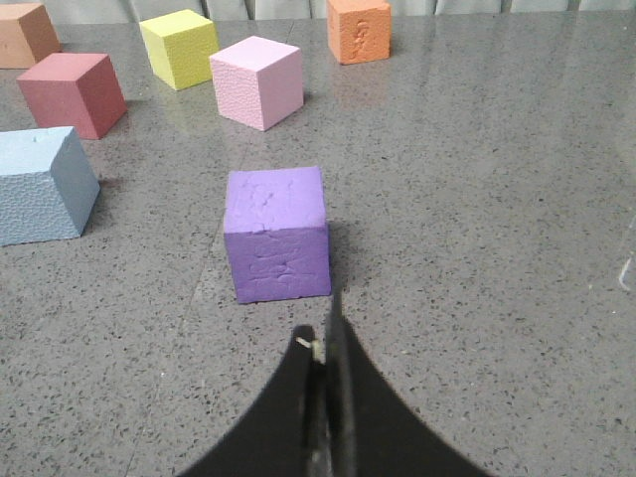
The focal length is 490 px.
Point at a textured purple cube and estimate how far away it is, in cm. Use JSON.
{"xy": [274, 228], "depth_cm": 26.9}
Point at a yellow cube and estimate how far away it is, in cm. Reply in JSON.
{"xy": [180, 39], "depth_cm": 51.4}
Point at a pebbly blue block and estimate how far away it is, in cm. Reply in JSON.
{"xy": [50, 186], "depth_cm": 33.3}
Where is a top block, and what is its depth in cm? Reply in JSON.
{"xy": [359, 24], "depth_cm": 54.2}
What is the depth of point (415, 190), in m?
0.383
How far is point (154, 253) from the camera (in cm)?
34.5
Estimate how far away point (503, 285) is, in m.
0.304
